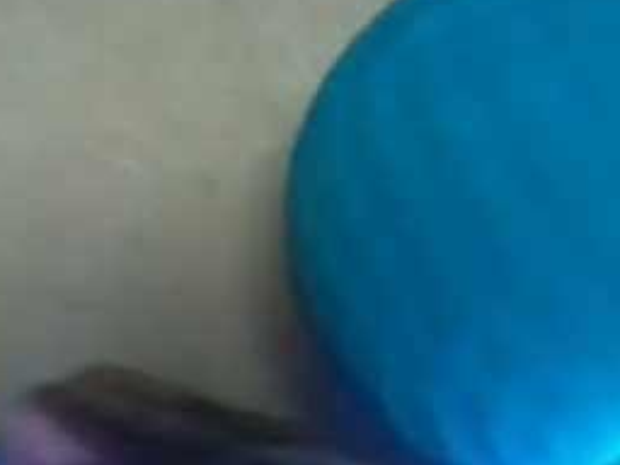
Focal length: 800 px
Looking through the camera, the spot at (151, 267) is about 7cm away.
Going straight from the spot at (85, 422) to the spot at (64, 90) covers 3cm.
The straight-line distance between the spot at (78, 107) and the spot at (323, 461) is 4cm.
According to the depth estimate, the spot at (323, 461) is 7cm from the camera.
